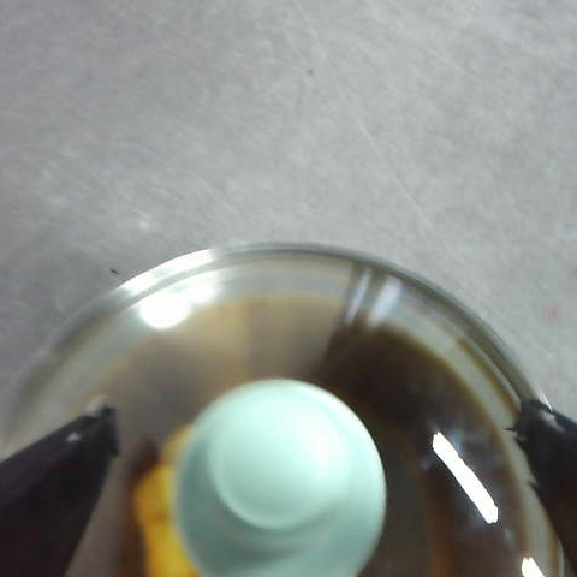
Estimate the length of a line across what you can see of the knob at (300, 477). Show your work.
Real span ≈ 4.9 cm
Edges: (170, 477), (384, 477)
Apparent span = 384 - 170 = 214 px
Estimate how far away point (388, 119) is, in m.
0.416
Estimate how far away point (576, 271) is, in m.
0.354
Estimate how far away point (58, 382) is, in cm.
15.0
